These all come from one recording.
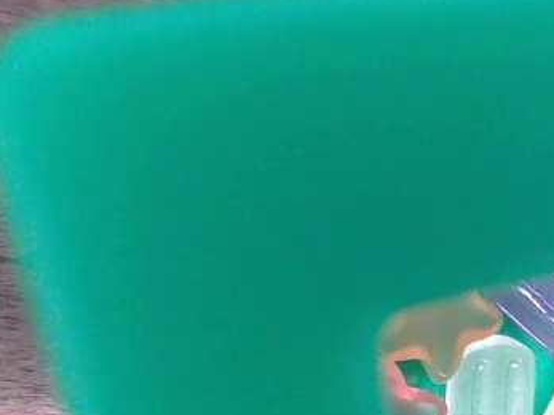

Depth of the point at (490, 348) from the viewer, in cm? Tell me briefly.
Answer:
The point at (490, 348) sits about 10.0 centimetres away.
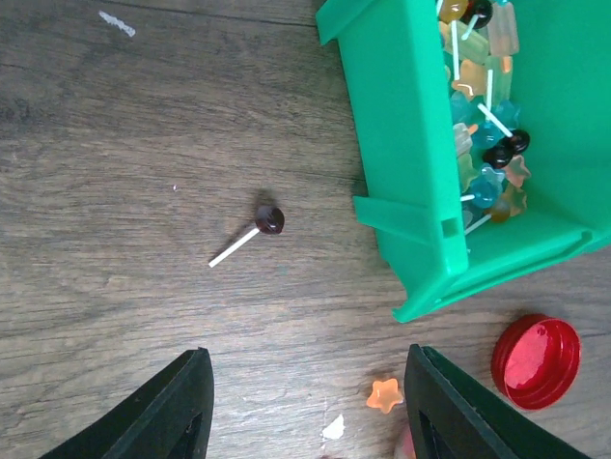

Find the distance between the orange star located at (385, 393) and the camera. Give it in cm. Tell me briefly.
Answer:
It's 22.3 centimetres away.
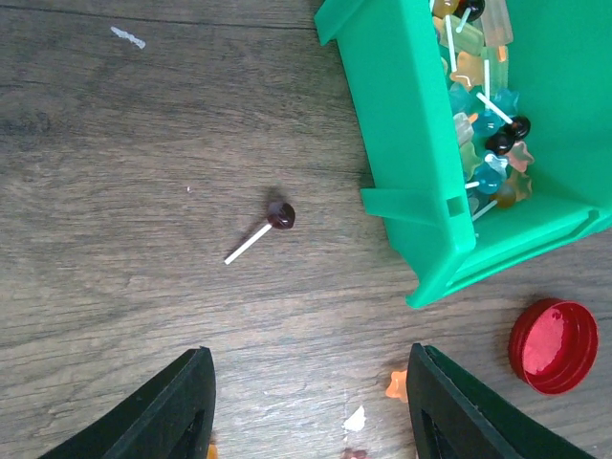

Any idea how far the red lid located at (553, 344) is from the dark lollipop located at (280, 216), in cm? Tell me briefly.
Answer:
Straight line: 21.8 centimetres.
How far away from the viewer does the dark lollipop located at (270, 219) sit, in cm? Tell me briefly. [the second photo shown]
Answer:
Roughly 17.8 centimetres from the viewpoint.
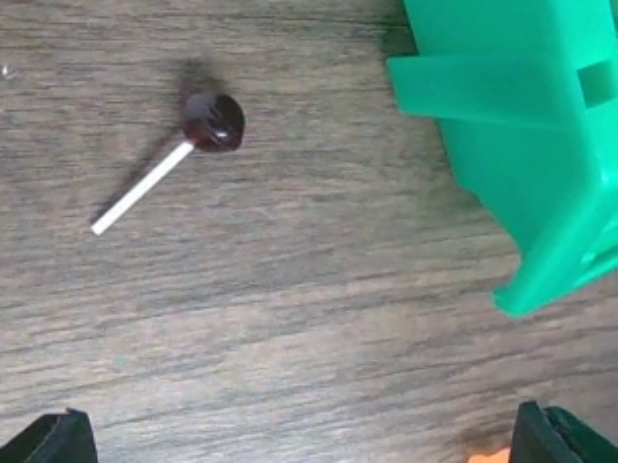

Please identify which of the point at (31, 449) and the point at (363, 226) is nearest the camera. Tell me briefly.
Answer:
The nearer one is the point at (31, 449).
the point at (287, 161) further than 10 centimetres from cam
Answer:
yes
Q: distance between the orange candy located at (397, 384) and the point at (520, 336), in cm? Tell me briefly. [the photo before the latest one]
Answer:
roughly 8.9 centimetres
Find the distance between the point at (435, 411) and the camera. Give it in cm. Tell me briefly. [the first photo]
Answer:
Somewhere near 9.8 centimetres.
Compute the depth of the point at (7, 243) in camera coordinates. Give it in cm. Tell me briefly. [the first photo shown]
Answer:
The depth is 9.6 centimetres.
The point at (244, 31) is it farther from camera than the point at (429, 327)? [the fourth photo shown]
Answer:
no
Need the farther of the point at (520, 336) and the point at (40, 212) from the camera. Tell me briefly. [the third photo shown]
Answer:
Looks like the point at (520, 336).
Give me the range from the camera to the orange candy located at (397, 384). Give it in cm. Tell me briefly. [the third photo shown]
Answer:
I'd say 22.3 centimetres.
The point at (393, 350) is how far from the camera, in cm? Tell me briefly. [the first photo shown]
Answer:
Around 9.6 centimetres.
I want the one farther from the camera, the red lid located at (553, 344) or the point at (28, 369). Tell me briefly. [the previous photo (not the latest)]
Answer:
The red lid located at (553, 344) lies farther out.
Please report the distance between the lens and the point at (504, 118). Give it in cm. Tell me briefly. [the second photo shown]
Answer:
It's roughly 21.0 centimetres from the lens.
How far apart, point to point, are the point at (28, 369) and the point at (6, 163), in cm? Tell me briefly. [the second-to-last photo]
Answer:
Around 9.4 centimetres.
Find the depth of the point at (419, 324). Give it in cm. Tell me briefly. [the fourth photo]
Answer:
Estimated at 21.4 centimetres.
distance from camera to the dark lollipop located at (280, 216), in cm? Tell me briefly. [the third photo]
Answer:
The depth is 18.2 centimetres.
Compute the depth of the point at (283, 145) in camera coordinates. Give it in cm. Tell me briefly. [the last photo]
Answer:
The depth is 19.4 centimetres.
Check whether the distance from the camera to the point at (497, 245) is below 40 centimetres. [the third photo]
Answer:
yes
